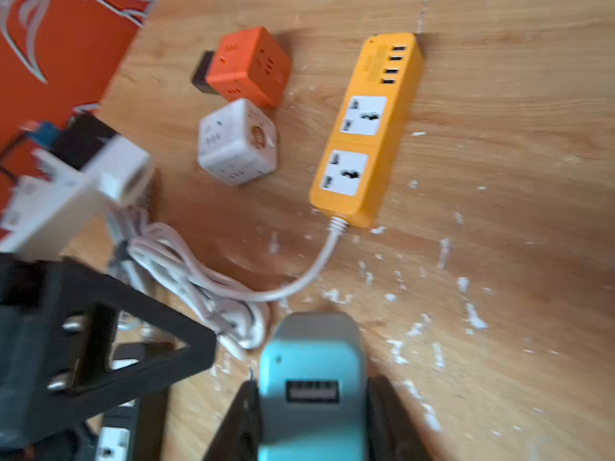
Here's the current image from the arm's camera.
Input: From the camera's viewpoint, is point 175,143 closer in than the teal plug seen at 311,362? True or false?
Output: False
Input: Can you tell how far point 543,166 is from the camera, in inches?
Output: About 9.6 inches
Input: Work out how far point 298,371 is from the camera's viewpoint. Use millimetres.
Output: About 85 millimetres
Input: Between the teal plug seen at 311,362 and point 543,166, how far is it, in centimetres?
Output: About 23.6 centimetres
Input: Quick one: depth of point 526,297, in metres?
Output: About 0.228 metres
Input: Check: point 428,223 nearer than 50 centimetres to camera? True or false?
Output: True
